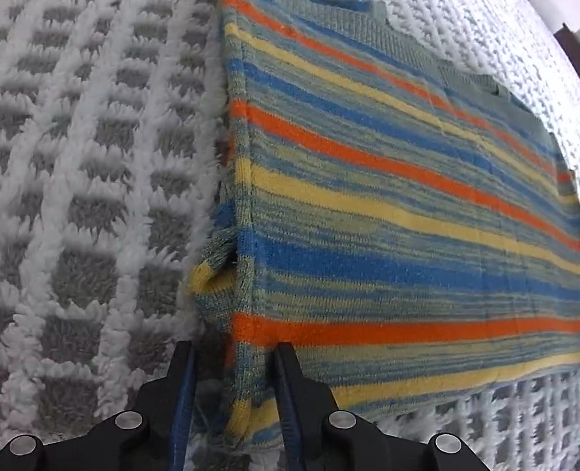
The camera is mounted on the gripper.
Query: Could you tell me how far apart point (41, 457) and point (57, 235) really are?
A: 1.5 inches
B: 3.1 inches
Result: B: 3.1 inches
Query: From this vantage point, how far off is the small striped knit sweater at (396, 204)?
A: 6.4 inches
B: 4.1 inches
Result: A: 6.4 inches
Query: Would you say point (500, 102) or point (165, 354) is farther from the camera?
A: point (500, 102)
B: point (165, 354)
Result: A: point (500, 102)
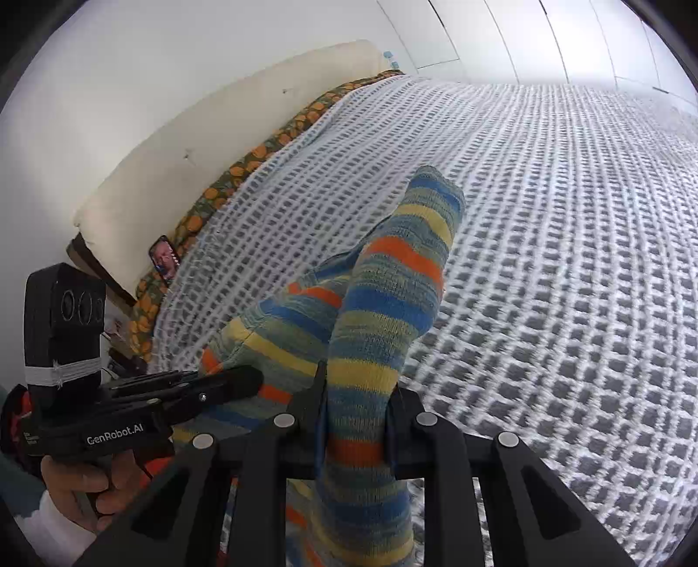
Query: Could you tell me how far apart point (342, 368) and the bed at (567, 262) really are?
A: 13.6 inches
B: 9.2 inches
Result: A: 13.6 inches
Query: From this vantage point, how far off is the bed at (567, 262)?
A: 21.3 inches
B: 10.6 inches
C: 5.3 inches
Result: B: 10.6 inches
Query: Would you say point (373, 211) or point (336, 122) is farther from the camera?
A: point (336, 122)
B: point (373, 211)
Result: A: point (336, 122)
